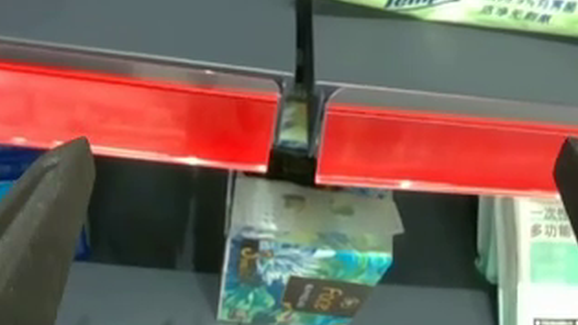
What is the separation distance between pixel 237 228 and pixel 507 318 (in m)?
0.335

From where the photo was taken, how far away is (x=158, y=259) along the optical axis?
0.619 meters

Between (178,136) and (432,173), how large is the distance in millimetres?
125

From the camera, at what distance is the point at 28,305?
9.0cm

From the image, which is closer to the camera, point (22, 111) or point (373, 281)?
point (22, 111)

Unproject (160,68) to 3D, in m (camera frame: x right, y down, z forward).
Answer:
(-0.056, -0.041, 0.264)

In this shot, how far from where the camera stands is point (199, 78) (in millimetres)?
267

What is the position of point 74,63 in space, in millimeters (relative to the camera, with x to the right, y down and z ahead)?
(-94, -43, 262)

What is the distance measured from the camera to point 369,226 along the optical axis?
465 millimetres

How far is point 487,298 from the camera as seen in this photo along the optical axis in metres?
0.662

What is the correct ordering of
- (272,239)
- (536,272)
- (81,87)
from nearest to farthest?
(81,87), (272,239), (536,272)

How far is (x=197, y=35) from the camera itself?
0.275 meters

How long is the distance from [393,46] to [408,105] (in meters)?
0.031

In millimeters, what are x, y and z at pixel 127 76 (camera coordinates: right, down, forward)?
(-71, -38, 265)

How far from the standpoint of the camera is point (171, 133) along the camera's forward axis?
0.273 m

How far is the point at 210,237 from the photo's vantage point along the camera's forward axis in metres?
0.640

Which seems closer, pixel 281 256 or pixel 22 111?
pixel 22 111

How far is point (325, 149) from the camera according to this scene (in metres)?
0.288

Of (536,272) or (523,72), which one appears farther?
(536,272)

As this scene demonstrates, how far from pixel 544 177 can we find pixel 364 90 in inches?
4.18

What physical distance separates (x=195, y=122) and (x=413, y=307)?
1.453ft

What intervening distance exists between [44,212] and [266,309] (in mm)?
485

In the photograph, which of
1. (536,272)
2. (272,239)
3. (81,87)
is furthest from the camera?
(536,272)
